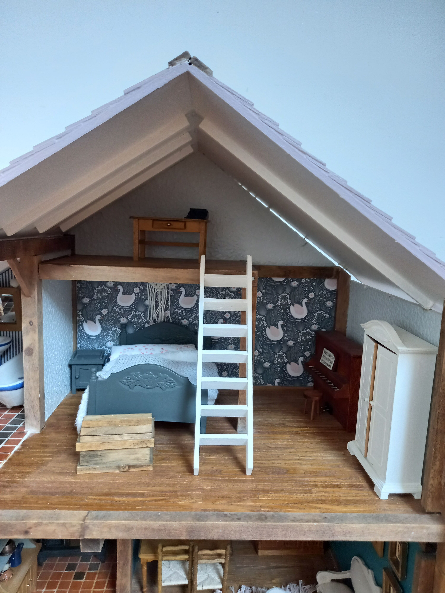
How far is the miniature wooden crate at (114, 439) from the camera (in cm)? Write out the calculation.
Edge pixels: (75, 443), (154, 443)
Real span ≈ 8.9 cm
Span in the image = 154 - 75 = 79 px
Focal length ≈ 430 px
Depth = focal length · real span / span in the image = 430 · 8.9 / 79 = 48.4 cm
